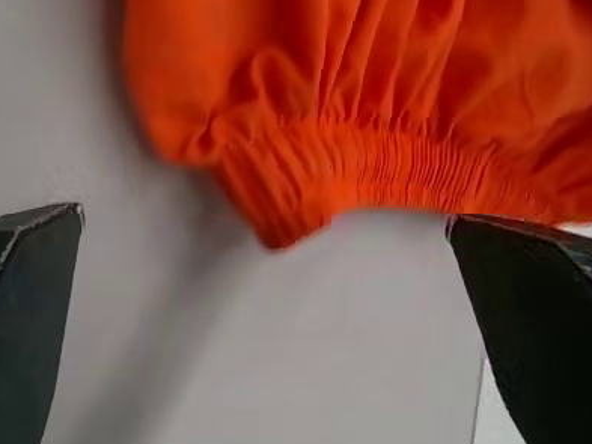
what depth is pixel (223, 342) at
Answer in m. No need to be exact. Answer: 0.15 meters.
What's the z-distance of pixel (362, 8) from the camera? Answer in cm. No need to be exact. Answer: 14 centimeters.
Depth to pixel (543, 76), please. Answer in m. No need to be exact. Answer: 0.18 meters.
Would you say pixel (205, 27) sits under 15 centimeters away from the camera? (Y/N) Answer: Y.
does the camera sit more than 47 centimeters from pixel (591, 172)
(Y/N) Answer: N.
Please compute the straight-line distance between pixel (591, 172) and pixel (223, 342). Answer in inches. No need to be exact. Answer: 5 inches.
